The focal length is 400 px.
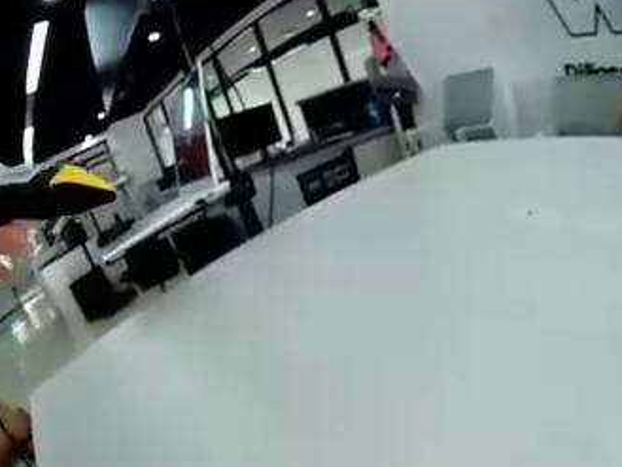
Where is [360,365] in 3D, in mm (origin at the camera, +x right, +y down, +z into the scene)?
(36, 97, 281)

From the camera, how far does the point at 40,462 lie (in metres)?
0.288

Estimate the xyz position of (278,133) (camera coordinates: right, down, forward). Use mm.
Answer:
(-267, -807, 3141)

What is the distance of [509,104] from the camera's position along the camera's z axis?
212.3 centimetres

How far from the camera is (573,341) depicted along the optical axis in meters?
0.219

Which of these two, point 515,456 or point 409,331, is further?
point 409,331

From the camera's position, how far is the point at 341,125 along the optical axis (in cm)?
285.0

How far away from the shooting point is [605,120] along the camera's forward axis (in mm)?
1822

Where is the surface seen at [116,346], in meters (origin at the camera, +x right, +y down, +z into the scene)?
(-0.279, 0.145, 0.501)

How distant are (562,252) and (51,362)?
3776mm

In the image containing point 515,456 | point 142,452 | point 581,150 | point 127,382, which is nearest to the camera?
point 515,456

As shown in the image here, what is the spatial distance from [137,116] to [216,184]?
17.583ft

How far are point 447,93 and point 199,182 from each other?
6.606ft

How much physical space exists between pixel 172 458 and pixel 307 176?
2131mm

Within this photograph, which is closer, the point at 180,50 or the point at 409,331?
the point at 409,331

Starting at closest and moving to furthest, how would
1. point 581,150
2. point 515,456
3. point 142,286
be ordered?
point 515,456, point 581,150, point 142,286

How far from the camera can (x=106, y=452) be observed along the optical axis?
27.5 centimetres

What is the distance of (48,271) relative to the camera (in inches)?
131.60

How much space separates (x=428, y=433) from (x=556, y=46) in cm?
250.6

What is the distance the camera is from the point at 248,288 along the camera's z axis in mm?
520

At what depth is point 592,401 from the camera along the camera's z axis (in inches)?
6.62

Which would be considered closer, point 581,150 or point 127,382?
point 127,382

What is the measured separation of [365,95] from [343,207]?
2.715m
